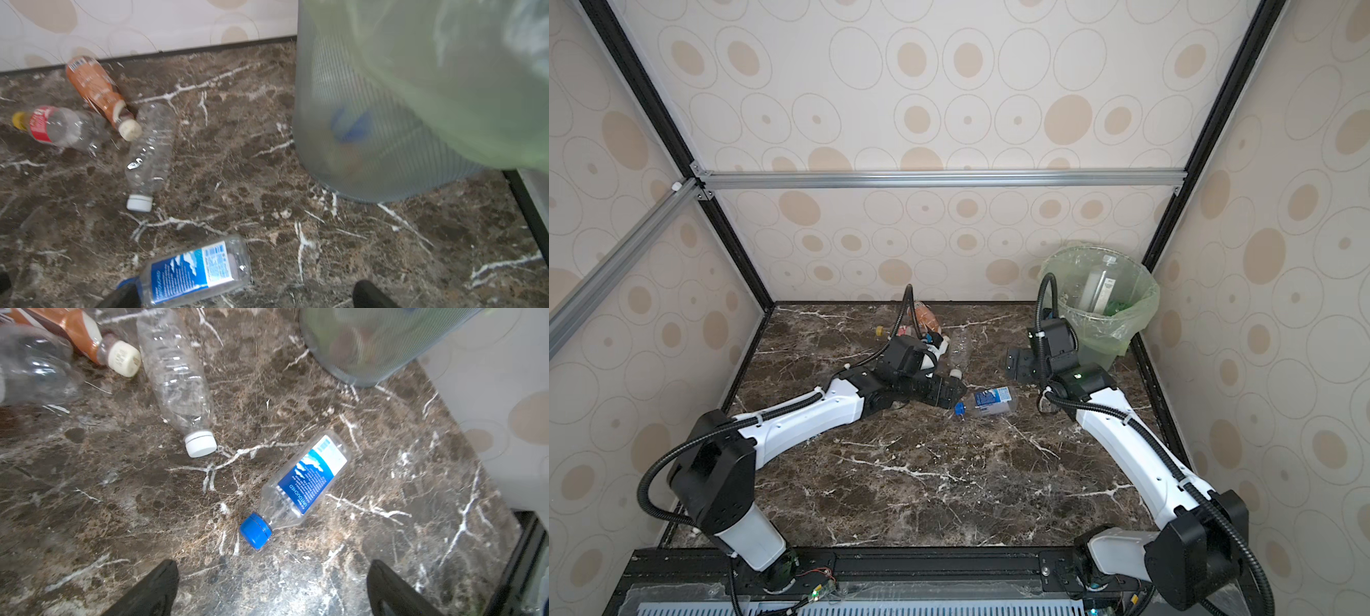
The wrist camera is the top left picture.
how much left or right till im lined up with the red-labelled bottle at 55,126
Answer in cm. Left 29.2 centimeters.
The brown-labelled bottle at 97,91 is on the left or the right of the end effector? Left.
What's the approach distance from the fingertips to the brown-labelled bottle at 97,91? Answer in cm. 31.7 centimeters.
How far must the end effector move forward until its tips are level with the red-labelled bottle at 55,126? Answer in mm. 276 millimeters.
